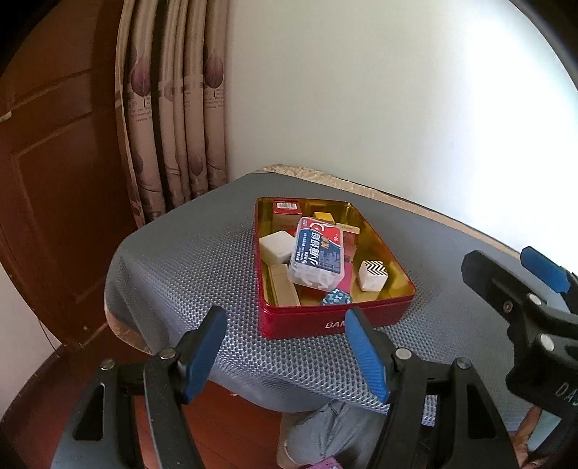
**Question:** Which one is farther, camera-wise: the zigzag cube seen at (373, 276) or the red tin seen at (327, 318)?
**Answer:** It would be the zigzag cube.

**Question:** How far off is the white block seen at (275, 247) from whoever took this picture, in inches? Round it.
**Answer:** The camera is 12 in from the white block seen at (275, 247).

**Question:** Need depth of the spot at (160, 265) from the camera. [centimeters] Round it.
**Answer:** Estimated at 29 cm.

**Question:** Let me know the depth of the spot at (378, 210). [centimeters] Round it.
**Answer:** Around 50 cm.

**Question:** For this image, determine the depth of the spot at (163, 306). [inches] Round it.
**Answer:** I'd estimate 11 in.

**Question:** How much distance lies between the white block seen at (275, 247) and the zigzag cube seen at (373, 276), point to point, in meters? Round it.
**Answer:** Straight line: 0.13 m.

